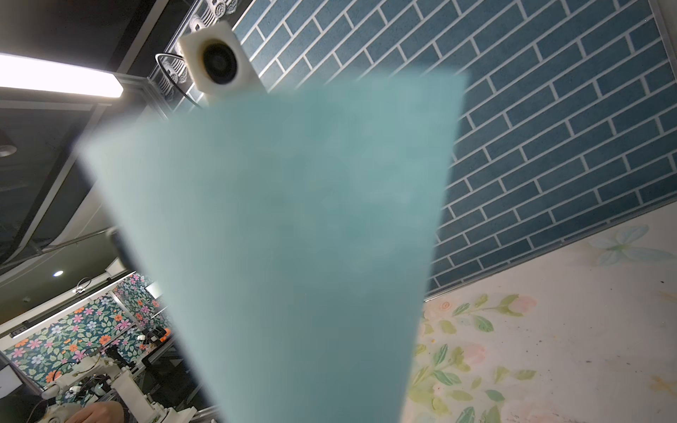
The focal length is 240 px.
the surface at (121, 201) or the surface at (436, 23) nearer to camera
=> The surface at (121, 201) is closer to the camera.
The surface at (601, 213) — depth? Use cm. No need to be exact.
=> Maybe 54 cm.
What's the distance to the surface at (505, 31) from the camera position? Use cm. No need to be exact.
=> Looks like 47 cm.
Need depth of the surface at (572, 26) from the camera. Use cm. No need to be exact.
=> About 45 cm from the camera.
